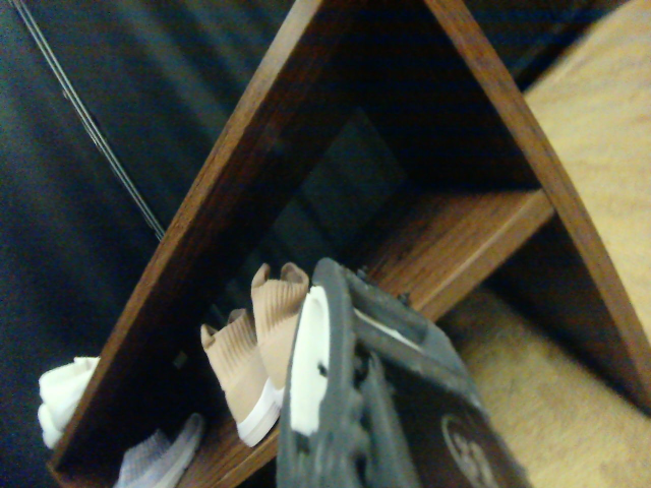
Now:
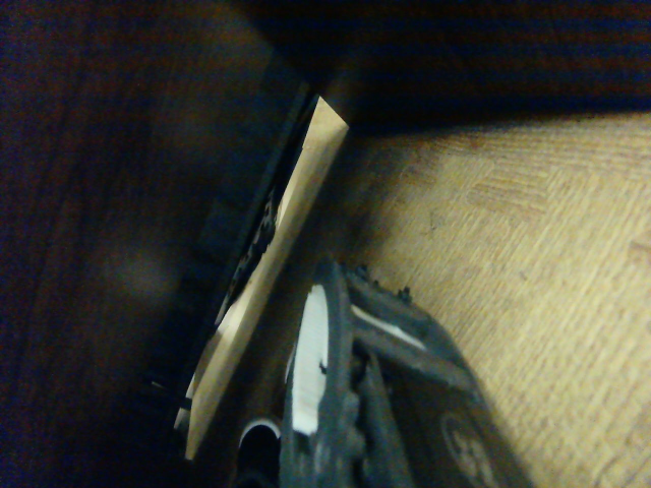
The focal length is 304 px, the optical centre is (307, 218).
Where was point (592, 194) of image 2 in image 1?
[599, 429]
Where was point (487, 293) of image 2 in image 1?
[532, 445]
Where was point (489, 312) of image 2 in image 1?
[529, 455]
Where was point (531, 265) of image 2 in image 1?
[558, 445]
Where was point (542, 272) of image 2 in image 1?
[562, 451]
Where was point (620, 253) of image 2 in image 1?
[595, 462]
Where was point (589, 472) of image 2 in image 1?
out of view
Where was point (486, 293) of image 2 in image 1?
[531, 445]
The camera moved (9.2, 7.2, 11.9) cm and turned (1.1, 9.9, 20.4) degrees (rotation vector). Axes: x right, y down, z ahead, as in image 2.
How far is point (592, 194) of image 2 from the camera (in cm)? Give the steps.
Match in image 1: (599, 429)
Lens distortion: small
Without the rotation = (599, 429) rotated by (-1.1, -9.9, -20.4) degrees = (560, 315)
Shift in y = 315 - 194 = 121 px
Pixels from centre = 315 - 218 = 97 px
Depth = (focal length · move down - pixels from centre · move ahead) / shift = (304 · 7.2 - 97 · 11.9) / 121 = (2188.8 - 1154.3) / 121 = 1034.5 / 121 = 8.5 cm
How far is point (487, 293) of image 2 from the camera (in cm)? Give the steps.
Match in image 1: (532, 445)
Lens distortion: small
Without the rotation = (532, 445) rotated by (-1.1, -9.9, -20.4) degrees = (518, 352)
Shift in y = 352 - 293 = 59 px
Pixels from centre = 352 - 218 = 134 px
Depth = (focal length · move down - pixels from centre · move ahead) / shift = (304 · 7.2 - 134 · 11.9) / 59 = (2188.8 - 1594.6) / 59 = 594.2 / 59 = 10.1 cm
